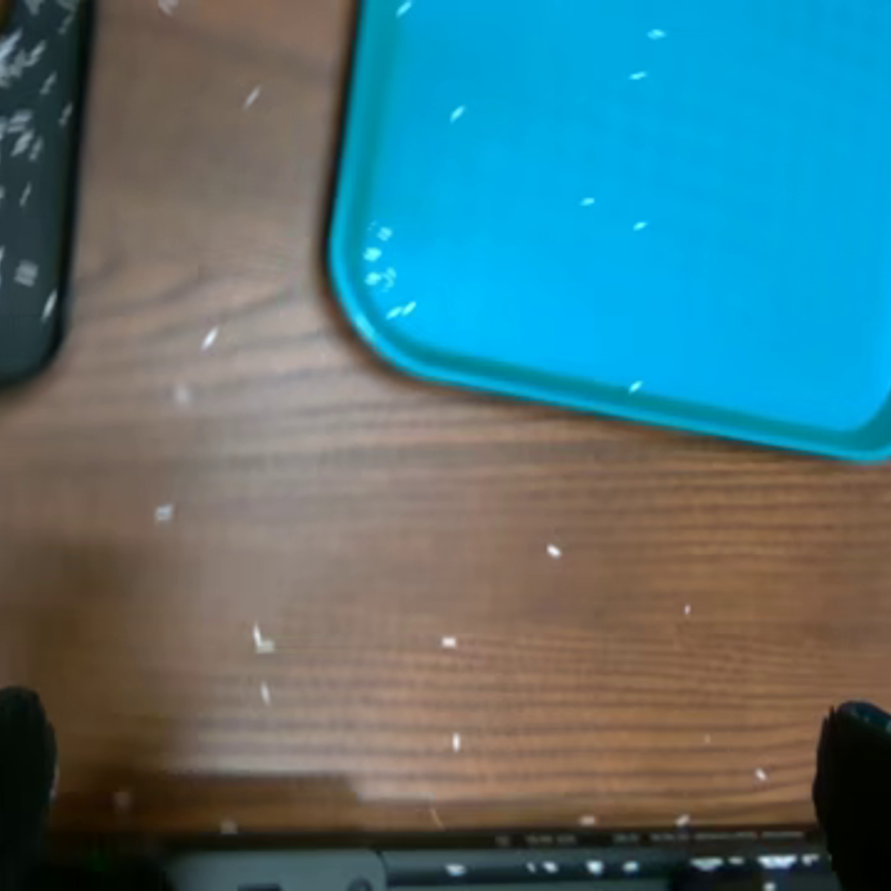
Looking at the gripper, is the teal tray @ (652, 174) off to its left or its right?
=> Right
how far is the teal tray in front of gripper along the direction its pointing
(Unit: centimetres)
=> 29.9 cm
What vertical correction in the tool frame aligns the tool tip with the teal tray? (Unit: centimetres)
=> 2.5 cm up
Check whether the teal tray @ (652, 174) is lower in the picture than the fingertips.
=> No
